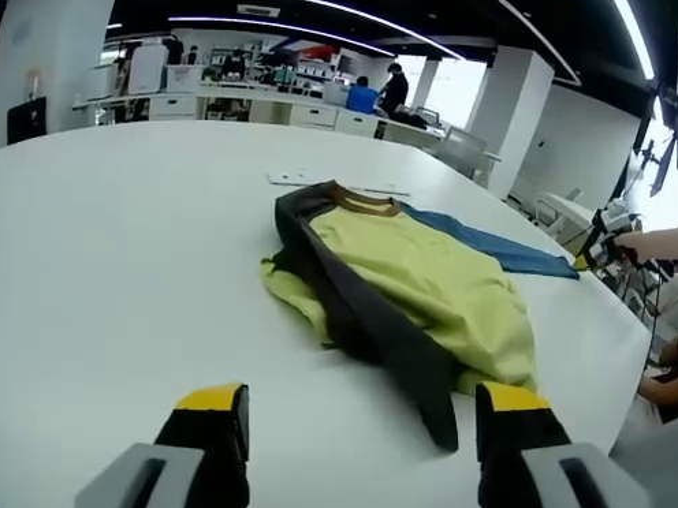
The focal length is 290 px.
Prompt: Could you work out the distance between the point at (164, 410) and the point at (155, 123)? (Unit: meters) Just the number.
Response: 0.948

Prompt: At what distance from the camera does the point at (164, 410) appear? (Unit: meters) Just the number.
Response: 0.142

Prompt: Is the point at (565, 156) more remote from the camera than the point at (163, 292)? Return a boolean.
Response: True

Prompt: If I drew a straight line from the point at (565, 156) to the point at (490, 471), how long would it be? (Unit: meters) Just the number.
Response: 5.448

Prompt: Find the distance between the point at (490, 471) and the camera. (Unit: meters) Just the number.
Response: 0.061

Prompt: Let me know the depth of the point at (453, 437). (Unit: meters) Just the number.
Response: 0.166

